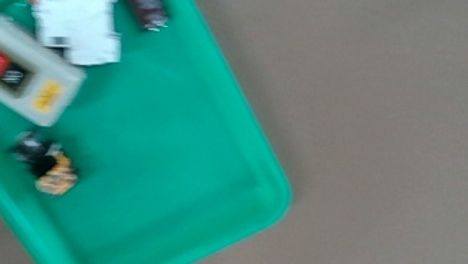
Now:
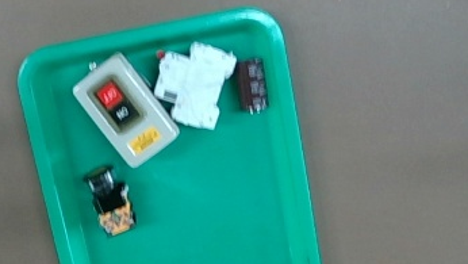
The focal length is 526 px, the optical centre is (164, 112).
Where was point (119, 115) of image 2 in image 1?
[13, 79]
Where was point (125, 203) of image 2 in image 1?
[58, 162]
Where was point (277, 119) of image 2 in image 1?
[185, 28]
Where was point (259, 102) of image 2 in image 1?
[155, 17]
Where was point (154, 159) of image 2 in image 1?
[71, 109]
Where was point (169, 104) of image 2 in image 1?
[62, 50]
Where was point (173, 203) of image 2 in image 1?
[111, 145]
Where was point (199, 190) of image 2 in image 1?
[132, 124]
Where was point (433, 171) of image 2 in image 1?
[374, 29]
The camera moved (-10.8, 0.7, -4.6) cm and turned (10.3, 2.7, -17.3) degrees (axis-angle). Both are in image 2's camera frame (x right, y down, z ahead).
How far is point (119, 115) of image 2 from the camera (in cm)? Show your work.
In image 1: (13, 79)
Lens distortion: small
Without the rotation = (13, 79) rotated by (-10.3, -2.7, 17.3) degrees = (-11, 125)
Shift in x = -11 - 119 = -130 px
Pixels from centre = -11 - 164 = -175 px
Depth = (focal length × move right - pixels from centre × move ahead) / shift = (526 × (-10.8) - (-175) × (-4.6)) / (-130) = (-5680.8 - 805) / (-130) = -6485.8 / (-130) = 49.9 cm
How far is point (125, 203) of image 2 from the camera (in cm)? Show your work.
In image 1: (58, 162)
Lens distortion: small
Without the rotation = (58, 162) rotated by (-10.3, -2.7, 17.3) degrees = (4, 220)
Shift in x = 4 - 125 = -121 px
Pixels from centre = 4 - 164 = -160 px
Depth = (focal length × move right - pixels from centre × move ahead) / shift = (526 × (-10.8) - (-160) × (-4.6)) / (-121) = (-5680.8 - 736) / (-121) = -6416.8 / (-121) = 53.0 cm
